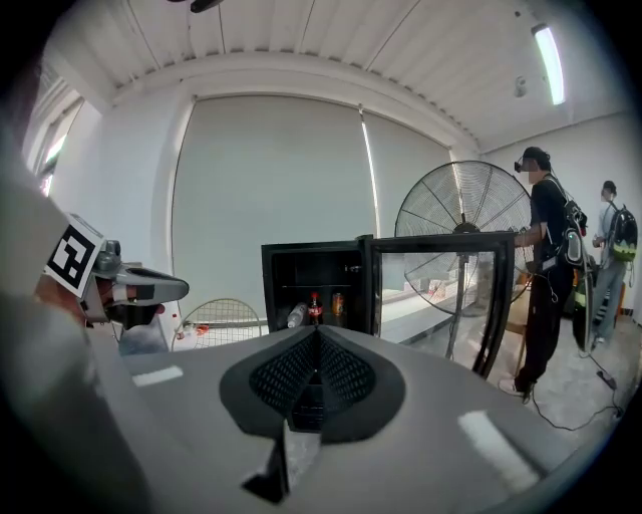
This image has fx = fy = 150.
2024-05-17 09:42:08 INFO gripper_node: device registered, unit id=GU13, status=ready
What is the distance between point <373, 251> and the soda bottle at <315, 309>, measured point to point? Answer in centimetres. Answer in JSON. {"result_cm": 36.1}
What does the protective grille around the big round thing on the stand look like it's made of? It looks like it's made of thin metal wire.
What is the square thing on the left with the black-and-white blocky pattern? A printed fiducial marker
Which one is less deep in the scene, the soda bottle at <315, 309> or point <435, 290>? Answer in JSON. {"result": "point <435, 290>"}
camera to the can at <336, 305> distance pls
Answer in centimetres. Answer in JSON. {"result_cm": 76.1}
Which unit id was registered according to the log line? The registered unit id is GU13.
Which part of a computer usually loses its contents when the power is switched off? The RAM
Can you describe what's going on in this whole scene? A gripper is pointed at a small black cabinet or mini fridge with its door open and some drinks inside, in a bright room with pale walls and covered windows. A large fan stands to the right, and two people wearing backpacks are on the right side, the nearer one with a headset on.
Estimate how far from the lens point <294, 318> is. Answer in centimetres. Answer in JSON. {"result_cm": 64.2}
